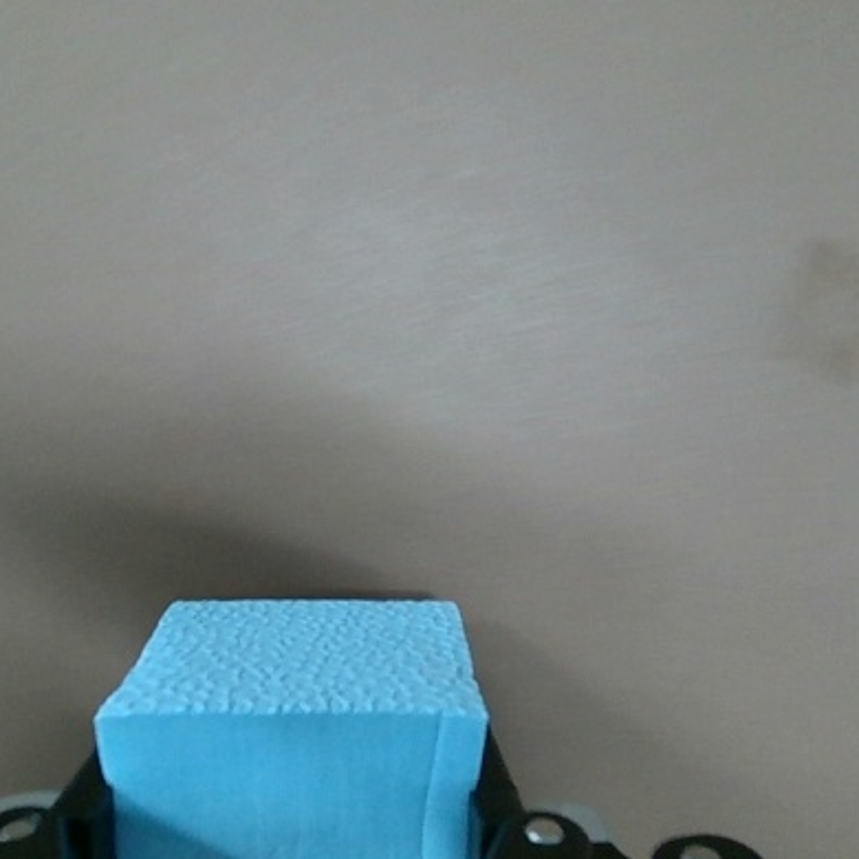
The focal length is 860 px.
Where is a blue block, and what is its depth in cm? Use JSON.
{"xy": [289, 747], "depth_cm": 12.7}
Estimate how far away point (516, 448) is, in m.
0.178
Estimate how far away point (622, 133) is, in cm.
17.2
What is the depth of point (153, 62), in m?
0.170
